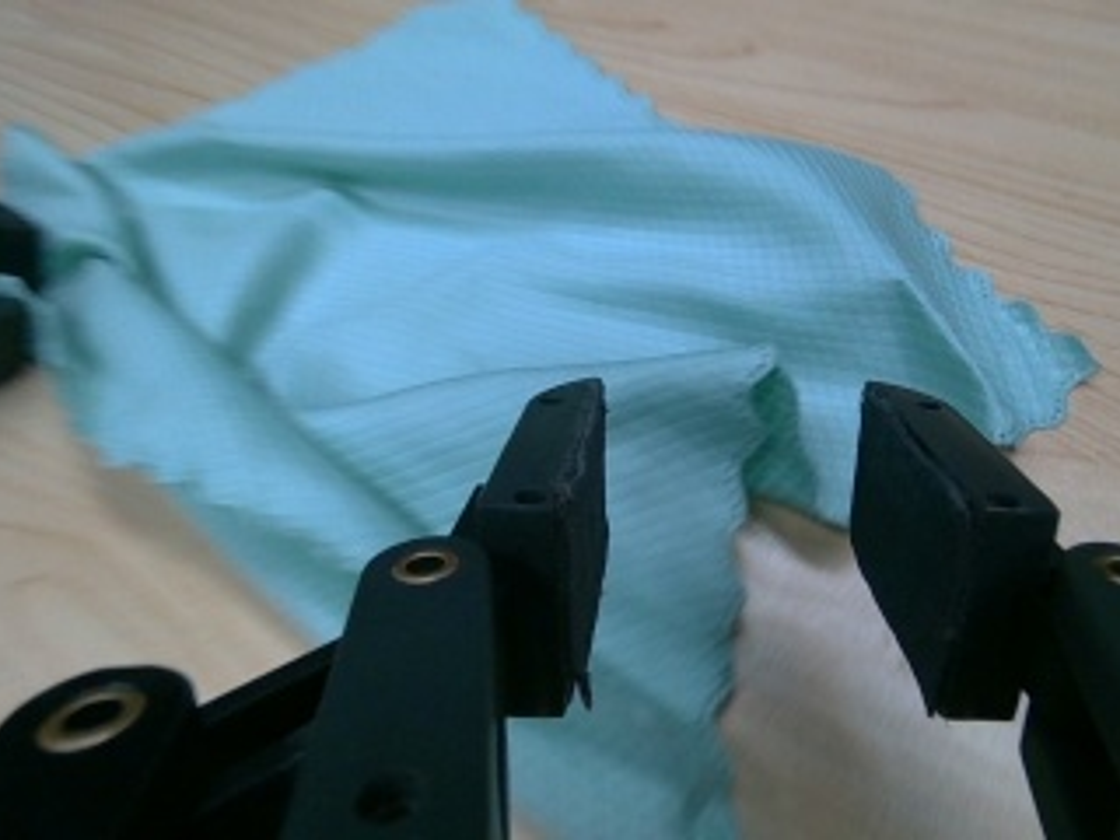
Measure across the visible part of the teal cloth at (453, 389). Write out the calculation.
Real size: about 13.1 cm
Endpoints: (273, 601), (678, 127)
Size in pixels = sqrt((678 - 273)^2 + (601 - 127)^2) = 623 px
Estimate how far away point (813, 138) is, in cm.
20.4
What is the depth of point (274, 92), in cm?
24.1
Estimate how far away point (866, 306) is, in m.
0.151
